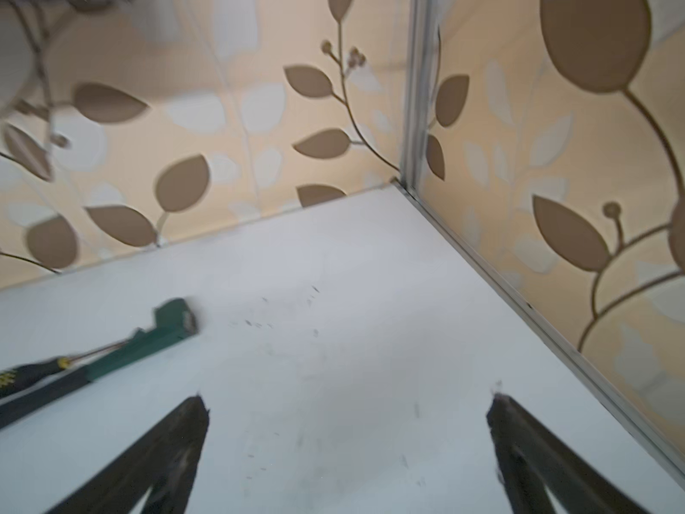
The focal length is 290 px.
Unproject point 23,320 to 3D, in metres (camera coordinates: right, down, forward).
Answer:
(-0.451, 0.084, 0.420)

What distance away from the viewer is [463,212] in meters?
0.516

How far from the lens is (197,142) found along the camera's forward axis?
463 mm

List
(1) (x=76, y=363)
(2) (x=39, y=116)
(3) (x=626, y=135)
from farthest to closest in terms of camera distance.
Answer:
(2) (x=39, y=116) > (1) (x=76, y=363) > (3) (x=626, y=135)

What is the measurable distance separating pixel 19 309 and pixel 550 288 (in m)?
0.758

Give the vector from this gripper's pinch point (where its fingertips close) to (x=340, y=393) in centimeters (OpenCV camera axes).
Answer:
(-0.3, 8.7, 21.4)

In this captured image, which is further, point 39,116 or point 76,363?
point 39,116

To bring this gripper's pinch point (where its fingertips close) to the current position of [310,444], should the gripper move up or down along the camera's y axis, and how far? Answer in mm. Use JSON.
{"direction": "down", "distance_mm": 119}

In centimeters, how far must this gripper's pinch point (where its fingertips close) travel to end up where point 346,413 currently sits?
22.4

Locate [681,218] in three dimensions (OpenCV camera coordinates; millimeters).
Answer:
(293, -31, 242)

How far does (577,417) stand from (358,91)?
0.508 metres

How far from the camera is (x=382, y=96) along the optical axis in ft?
1.689

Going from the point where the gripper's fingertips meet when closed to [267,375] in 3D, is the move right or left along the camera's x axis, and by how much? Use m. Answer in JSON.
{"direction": "left", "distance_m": 0.084}

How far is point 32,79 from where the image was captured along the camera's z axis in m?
0.361

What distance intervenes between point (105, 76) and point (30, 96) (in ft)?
0.300

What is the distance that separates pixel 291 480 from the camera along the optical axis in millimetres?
262

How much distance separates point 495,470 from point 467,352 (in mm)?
106

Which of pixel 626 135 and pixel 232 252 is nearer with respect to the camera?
pixel 626 135

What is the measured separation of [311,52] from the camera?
17.24 inches

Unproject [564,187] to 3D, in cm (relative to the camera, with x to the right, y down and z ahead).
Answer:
(26.0, -7.6, 33.2)

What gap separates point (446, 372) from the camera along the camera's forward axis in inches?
12.43

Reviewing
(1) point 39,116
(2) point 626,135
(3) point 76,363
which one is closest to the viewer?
(2) point 626,135

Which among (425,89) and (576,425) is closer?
(576,425)

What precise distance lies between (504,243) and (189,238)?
21.55 inches

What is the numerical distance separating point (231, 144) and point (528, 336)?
502 millimetres

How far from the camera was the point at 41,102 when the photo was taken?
377 millimetres

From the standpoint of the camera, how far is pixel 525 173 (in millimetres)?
377
